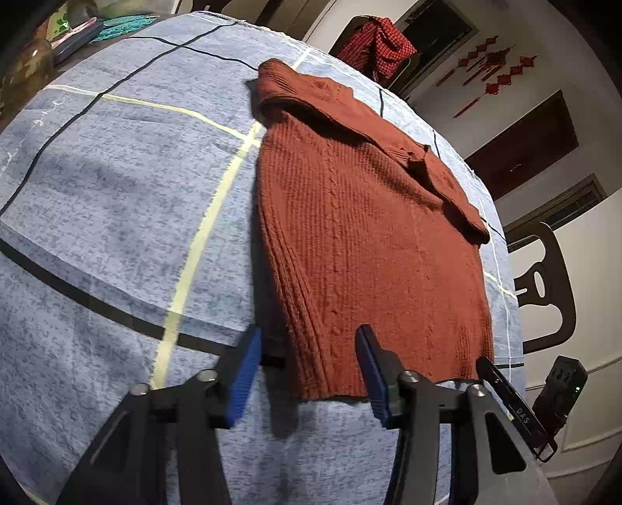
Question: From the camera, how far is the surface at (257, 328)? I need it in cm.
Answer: 10.9cm

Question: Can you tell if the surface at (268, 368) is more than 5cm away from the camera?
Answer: yep

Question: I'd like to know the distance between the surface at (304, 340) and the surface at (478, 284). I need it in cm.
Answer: 26.1cm

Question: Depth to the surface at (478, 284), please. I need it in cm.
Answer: 24.9cm

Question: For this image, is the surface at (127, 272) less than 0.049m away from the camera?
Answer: nope

